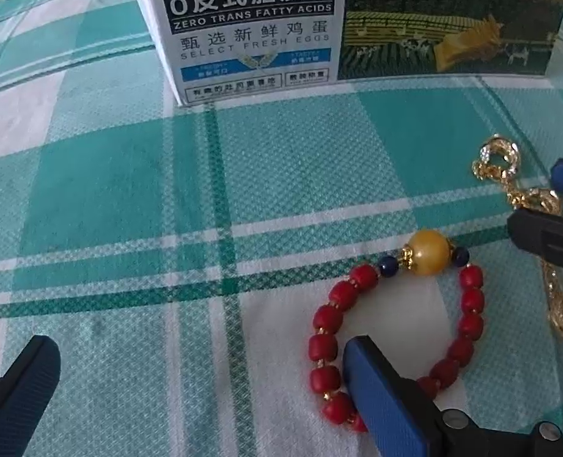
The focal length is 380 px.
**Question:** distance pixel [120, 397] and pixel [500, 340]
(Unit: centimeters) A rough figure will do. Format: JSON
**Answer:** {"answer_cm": 14}

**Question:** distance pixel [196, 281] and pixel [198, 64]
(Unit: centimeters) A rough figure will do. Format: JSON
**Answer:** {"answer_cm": 10}

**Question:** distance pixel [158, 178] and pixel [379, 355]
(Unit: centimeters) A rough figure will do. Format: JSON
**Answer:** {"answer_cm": 11}

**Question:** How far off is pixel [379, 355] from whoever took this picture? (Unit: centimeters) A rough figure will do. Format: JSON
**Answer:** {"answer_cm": 10}

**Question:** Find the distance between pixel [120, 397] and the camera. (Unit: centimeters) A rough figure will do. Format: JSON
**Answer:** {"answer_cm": 11}

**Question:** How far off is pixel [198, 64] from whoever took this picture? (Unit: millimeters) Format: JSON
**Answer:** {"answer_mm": 163}

